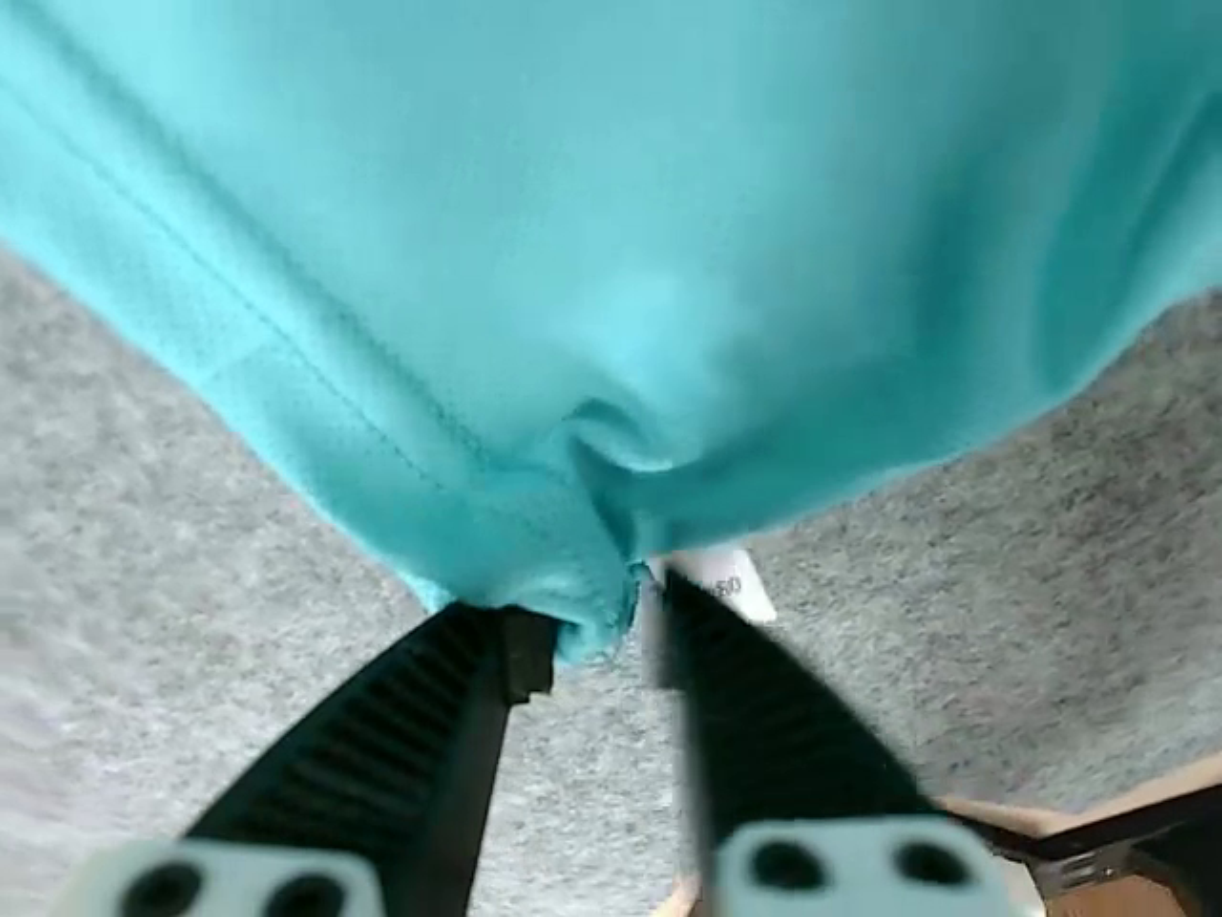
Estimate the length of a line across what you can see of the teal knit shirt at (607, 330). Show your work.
Physical size ≈ 13.4 cm
Edge pixels: (117, 330), (1140, 330)
Size in pixels = 1140 - 117 = 1023 px
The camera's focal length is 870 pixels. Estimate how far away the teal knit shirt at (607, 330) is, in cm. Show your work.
Distance = focal length × physical size / size in pixels = 870 × 13.4 / 1023 = 11.4 cm
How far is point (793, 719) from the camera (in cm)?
9.4
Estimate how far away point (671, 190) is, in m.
0.103
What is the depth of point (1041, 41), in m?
0.097
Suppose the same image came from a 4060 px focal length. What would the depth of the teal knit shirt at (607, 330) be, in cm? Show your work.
Distance = focal length × physical size / size in pixels = 4060 × 13.4 / 1023 = 53.2 cm
